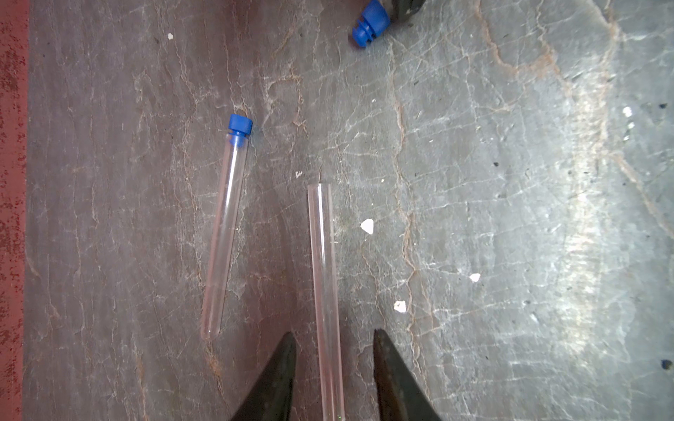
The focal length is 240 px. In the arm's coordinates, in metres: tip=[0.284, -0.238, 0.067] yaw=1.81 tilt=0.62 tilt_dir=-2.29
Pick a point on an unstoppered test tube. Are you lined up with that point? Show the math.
Unstoppered test tube: pixel (325, 273)
Spot straight below the gripper: (371, 296)
Error right in the picture ≈ -0.031 m
Error up in the picture ≈ 0.012 m
Picture right, in the arm's axes = (cos(yaw), sin(yaw)) = (cos(1.81), sin(1.81)) = (-0.237, 0.972)
Picture up, in the arm's axes = (-sin(yaw), cos(yaw)) = (-0.972, -0.237)
Move = error right * picture right + error up * picture up = -0.031 * (-0.237, 0.972) + 0.012 * (-0.972, -0.237) = (-0.004, -0.033) m
Goal = tip + move = (0.284, -0.238) + (-0.004, -0.033) = (0.280, -0.271) m
Length of the move = sqrt((-0.004)^2 + (-0.033)^2) = 0.033 m
Lined up (within 0.02 m)? 0.033 >= 0.02, so no
